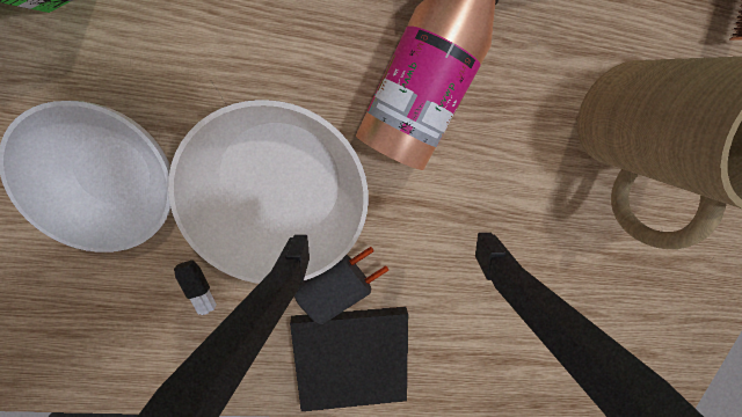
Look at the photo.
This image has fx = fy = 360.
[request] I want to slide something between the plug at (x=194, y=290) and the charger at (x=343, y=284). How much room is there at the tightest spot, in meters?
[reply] 0.059
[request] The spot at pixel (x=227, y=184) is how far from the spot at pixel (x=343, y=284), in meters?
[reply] 0.100
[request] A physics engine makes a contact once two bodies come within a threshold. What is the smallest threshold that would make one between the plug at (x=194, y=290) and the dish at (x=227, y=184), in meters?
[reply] 0.037
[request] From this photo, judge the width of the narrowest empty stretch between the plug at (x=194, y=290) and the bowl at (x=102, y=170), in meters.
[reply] 0.030
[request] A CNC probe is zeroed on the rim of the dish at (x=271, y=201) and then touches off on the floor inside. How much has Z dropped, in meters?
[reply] 0.037
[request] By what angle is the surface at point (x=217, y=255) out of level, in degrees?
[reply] 82
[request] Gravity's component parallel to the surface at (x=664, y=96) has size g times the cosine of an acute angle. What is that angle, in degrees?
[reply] 0
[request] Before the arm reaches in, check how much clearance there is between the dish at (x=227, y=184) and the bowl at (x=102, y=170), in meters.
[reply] 0.008
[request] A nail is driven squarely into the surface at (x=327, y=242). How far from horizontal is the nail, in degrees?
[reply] 21
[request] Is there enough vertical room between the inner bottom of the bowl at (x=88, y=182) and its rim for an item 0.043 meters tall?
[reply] No.
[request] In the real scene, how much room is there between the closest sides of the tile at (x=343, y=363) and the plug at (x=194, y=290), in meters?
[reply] 0.055
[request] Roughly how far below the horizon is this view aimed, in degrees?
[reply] 69
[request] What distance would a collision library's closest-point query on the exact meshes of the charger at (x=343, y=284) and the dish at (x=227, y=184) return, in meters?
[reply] 0.017
